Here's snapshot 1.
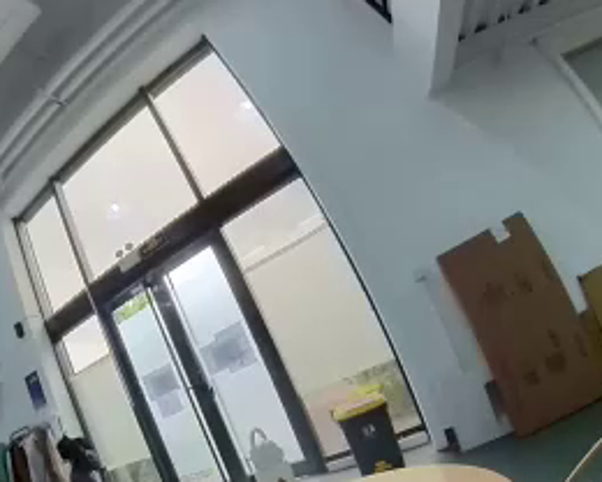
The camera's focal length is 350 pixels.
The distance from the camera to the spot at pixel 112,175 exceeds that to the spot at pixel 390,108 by 0.98 m.
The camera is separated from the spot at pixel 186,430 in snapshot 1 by 2.94 m.
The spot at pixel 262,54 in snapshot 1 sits 3.13 m from the camera.
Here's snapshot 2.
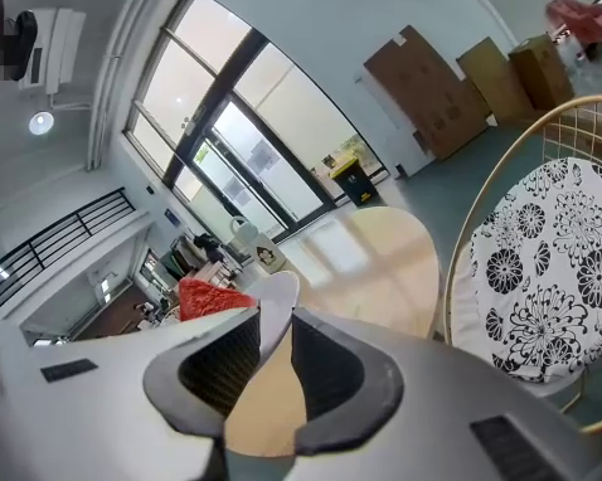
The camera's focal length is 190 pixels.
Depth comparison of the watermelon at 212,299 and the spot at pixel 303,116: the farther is the spot at pixel 303,116.
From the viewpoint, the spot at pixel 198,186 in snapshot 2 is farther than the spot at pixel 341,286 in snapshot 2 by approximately 3.00 m.
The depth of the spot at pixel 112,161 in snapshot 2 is 3.02 m.
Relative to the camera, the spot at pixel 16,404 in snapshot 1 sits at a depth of 2.96 m.
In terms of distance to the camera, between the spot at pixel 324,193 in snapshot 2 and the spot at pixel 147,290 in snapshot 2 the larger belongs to the spot at pixel 147,290 in snapshot 2.
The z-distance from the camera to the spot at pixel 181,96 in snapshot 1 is 3.69 m.
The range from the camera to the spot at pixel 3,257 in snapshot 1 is 3.46 m.
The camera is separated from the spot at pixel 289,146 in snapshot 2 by 2.52 m.
